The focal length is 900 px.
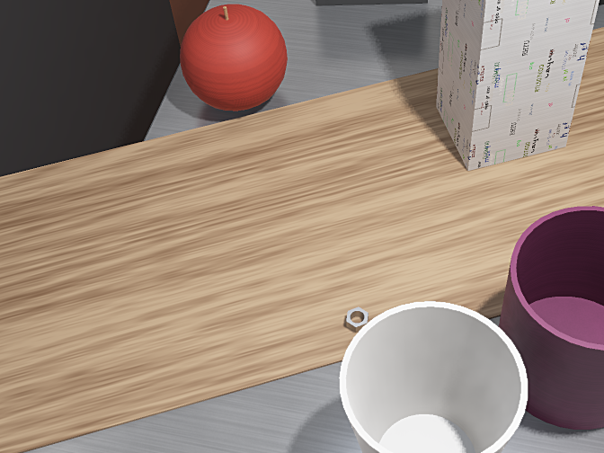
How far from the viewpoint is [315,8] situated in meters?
0.751

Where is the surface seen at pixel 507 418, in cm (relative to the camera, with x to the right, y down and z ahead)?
(10.0, 9.4, 43.9)

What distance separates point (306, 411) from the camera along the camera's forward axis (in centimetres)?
52.9

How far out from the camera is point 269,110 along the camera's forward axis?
682 mm

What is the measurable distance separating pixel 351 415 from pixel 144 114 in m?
1.060

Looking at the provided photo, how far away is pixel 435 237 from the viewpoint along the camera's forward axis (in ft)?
1.955

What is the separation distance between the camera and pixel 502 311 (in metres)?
0.500

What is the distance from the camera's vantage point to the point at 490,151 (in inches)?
24.30

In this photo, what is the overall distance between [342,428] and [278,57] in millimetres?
271

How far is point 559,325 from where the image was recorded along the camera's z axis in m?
0.544

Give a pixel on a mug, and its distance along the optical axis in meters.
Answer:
[599, 302], 0.550 meters

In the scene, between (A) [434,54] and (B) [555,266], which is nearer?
(B) [555,266]

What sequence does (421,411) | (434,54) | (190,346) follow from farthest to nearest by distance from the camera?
1. (434,54)
2. (190,346)
3. (421,411)

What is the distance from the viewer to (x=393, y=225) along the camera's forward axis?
0.605 m

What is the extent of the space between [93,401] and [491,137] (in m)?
0.308

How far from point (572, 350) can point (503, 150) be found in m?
0.209

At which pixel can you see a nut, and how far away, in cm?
[355, 314], 56.1 cm

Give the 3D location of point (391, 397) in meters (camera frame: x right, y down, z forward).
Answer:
(0.049, 0.095, 0.497)
